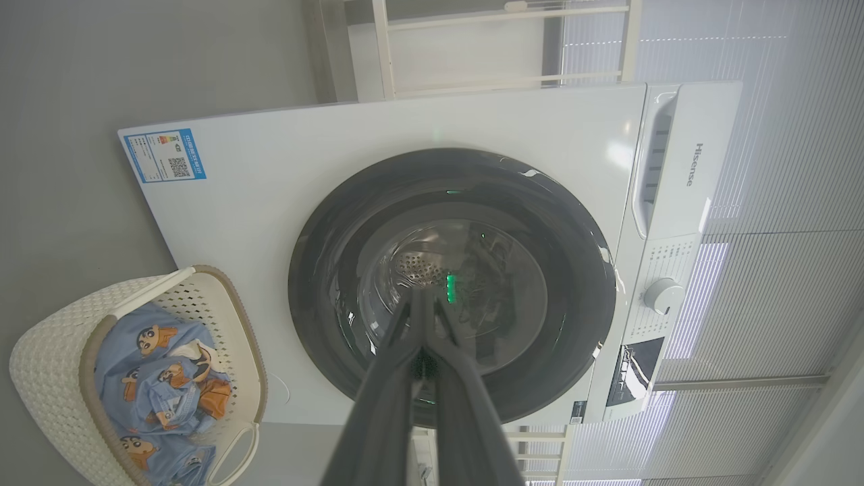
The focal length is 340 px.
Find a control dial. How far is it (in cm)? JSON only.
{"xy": [663, 294], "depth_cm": 46.1}
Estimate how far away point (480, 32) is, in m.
1.096
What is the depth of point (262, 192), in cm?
44.7
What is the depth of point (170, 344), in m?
0.437
